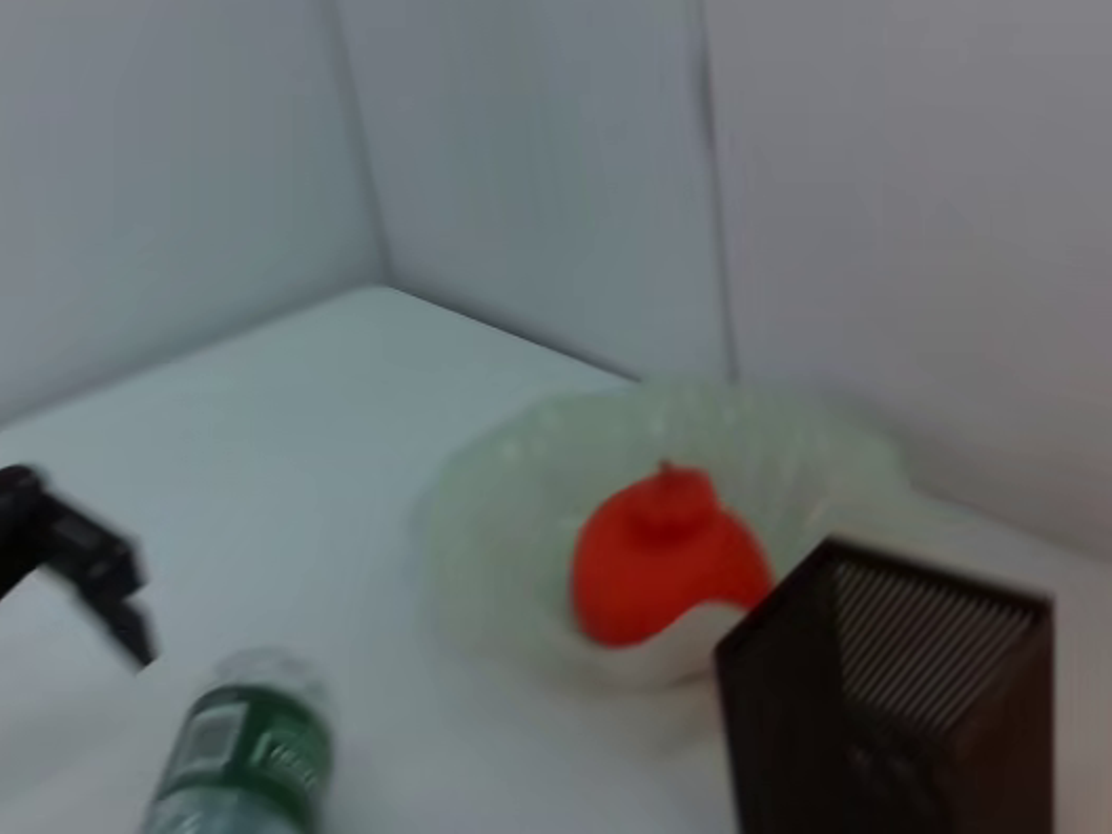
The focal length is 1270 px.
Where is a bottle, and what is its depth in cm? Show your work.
Position in the image: (251, 765)
Edges: (177, 741), (331, 741)
Span in the image = 331 - 177 = 154 px
Physical span: about 5.5 cm
Distance from the camera = focal length * physical span / span in the image = 1270 * 5.5 / 154 = 45.4 cm
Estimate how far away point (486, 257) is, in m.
0.899
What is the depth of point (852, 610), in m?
0.416
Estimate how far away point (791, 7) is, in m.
0.585
